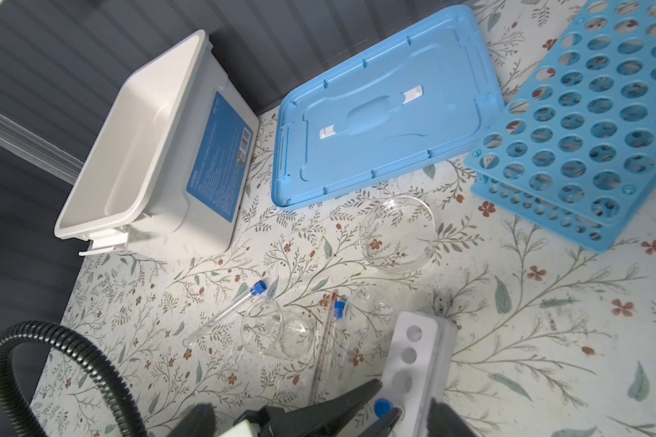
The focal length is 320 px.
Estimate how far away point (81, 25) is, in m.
0.557
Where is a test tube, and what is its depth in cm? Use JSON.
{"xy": [259, 288], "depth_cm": 45.4}
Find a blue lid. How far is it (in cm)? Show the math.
Location: (402, 108)
Endpoints: (275, 142), (492, 68)
Span in the image = sqrt((492 - 275)^2 + (142 - 68)^2) = 229 px
Physical span: about 33.7 cm
Depth = focal length * physical span / span in the image = 320 * 33.7 / 229 = 47.1 cm
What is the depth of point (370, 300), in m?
0.372
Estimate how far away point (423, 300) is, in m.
0.342
